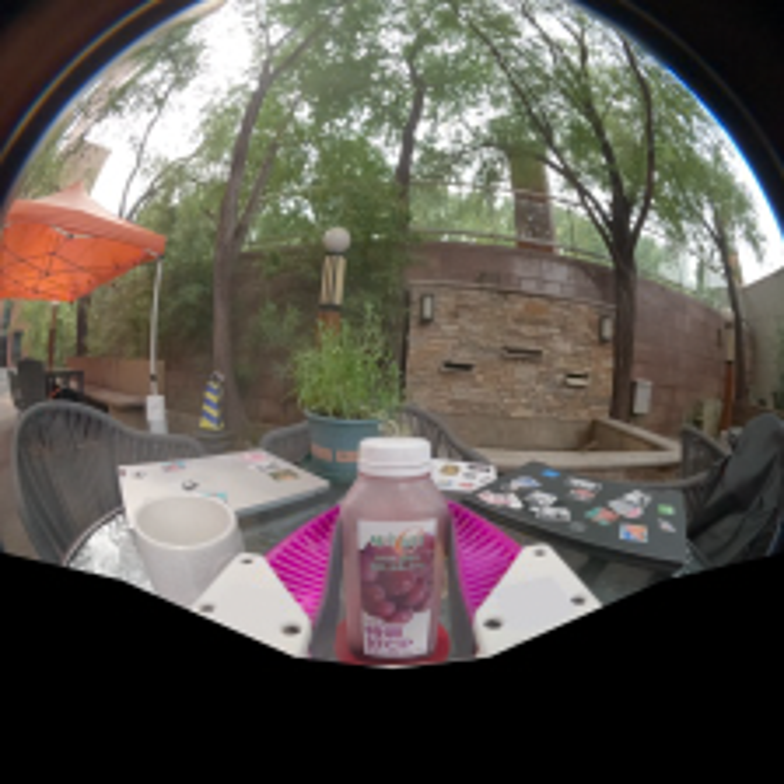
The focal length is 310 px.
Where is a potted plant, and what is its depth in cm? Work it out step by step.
Location: (348, 386)
Edges: (303, 407), (398, 383)
Size in pixels = √((398 − 303)² + (407 − 383)²) = 98 px
Actual size ≈ 17.3 cm
Distance = focal length × actual size / size in pixels = 310 × 17.3 / 98 = 54.7 cm
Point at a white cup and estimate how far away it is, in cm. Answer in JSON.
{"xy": [180, 558], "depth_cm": 12.7}
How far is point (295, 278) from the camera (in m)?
2.791
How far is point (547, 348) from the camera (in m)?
3.001
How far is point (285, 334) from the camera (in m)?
2.684
